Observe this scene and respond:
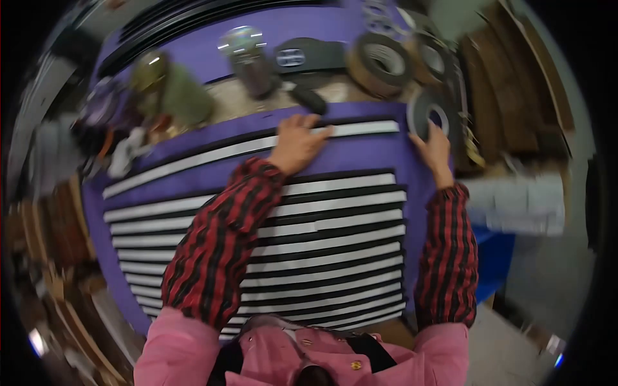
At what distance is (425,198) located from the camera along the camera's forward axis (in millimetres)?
403

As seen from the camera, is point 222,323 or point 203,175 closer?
point 222,323

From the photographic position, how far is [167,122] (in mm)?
378

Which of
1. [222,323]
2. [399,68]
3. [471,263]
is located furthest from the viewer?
[399,68]

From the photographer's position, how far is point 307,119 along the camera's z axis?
345 millimetres

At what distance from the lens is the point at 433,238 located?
28.7 cm

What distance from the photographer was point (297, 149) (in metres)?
0.334

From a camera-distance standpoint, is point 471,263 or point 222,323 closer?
point 222,323

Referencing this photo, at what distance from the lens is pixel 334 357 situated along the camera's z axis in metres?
0.157

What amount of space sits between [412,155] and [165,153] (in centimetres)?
55.8

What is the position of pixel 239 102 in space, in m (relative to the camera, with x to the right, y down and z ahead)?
(-0.129, -0.219, 0.375)

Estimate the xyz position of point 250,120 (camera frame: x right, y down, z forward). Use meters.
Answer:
(-0.100, -0.170, 0.374)

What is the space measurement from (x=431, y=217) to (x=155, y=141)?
0.630 meters

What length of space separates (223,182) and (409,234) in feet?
1.442

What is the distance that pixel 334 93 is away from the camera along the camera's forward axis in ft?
1.222

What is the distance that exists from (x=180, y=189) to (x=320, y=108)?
0.349m

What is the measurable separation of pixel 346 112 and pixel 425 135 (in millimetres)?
183

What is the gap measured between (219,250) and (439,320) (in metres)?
0.309

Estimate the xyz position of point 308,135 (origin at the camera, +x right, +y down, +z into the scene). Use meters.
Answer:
(0.018, -0.123, 0.342)

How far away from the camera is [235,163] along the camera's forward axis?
1.267 feet

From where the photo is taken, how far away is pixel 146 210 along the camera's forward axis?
0.376 meters

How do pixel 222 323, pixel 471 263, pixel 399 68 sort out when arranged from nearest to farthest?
1. pixel 222 323
2. pixel 471 263
3. pixel 399 68
